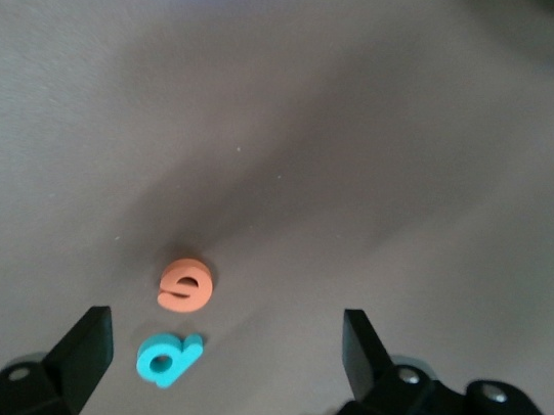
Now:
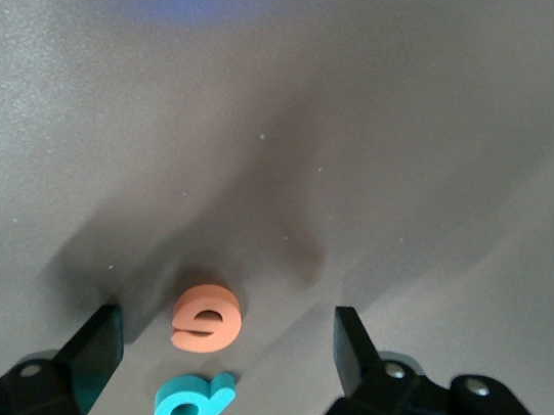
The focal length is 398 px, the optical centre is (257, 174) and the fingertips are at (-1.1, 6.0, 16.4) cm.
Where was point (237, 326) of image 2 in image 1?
[208, 293]
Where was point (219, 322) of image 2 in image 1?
[195, 288]
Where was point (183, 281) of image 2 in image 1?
[172, 252]
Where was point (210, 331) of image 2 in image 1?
[187, 294]
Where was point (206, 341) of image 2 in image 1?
[183, 303]
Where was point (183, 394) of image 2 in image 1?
[161, 346]
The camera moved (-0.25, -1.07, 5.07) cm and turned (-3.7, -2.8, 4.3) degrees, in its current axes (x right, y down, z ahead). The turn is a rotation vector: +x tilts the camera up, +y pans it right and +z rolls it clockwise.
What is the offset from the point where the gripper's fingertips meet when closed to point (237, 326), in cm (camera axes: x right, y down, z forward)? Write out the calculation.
Same point in image 1: (208, 293)
Lens distortion: small
With the camera's turn undone = (208, 293) rotated by (3.7, 2.8, -4.3) degrees = (236, 268)
Parallax in y = 268 − 326 = -58 px
Pixels from centre = 268 − 174 = 94 px
Depth = (focal length × move down − pixels from centre × move ahead) ÷ parallax = (398 × (-1.07) − 94 × 5.07) ÷ (-58) = (-425.86 − 476.58) ÷ (-58) = -902.44 ÷ (-58) = 15.6 cm
Right of the camera = (x − centre x) × depth ÷ focal length = (237 − 257) × 15.6 ÷ 398 = -0.8 cm
Down from the camera = (y − centre y) × depth ÷ focal length = (326 − 174) × 15.6 ÷ 398 = 6.0 cm
From the fingertips = (right, down, depth) − fingertips = (-0.8, 6.0, 15.6) − (-1.1, 6.0, 16.4) = (0.3, 0.0, -0.8) cm
Would closing now pinch that exact spot? yes
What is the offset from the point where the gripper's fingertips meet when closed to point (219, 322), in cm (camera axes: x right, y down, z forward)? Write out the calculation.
Same point in image 1: (195, 288)
Lens distortion: small
With the camera's turn undone = (195, 288) rotated by (3.7, 2.8, -4.3) degrees = (223, 264)
Parallax in y = 264 − 322 = -58 px
Pixels from centre = 264 − 174 = 90 px
Depth = (focal length × move down − pixels from centre × move ahead) ÷ parallax = (398 × (-1.07) − 90 × 5.07) ÷ (-58) = (-425.86 − 456.3) ÷ (-58) = -882.16 ÷ (-58) = 15.2 cm
Right of the camera = (x − centre x) × depth ÷ focal length = (219 − 257) × 15.2 ÷ 398 = -1.5 cm
Down from the camera = (y − centre y) × depth ÷ focal length = (322 − 174) × 15.2 ÷ 398 = 5.7 cm
From the fingertips = (right, down, depth) − fingertips = (-1.5, 5.7, 15.2) − (-1.1, 6.0, 16.4) = (-0.4, -0.3, -1.2) cm
Would closing now pinch that exact spot? yes
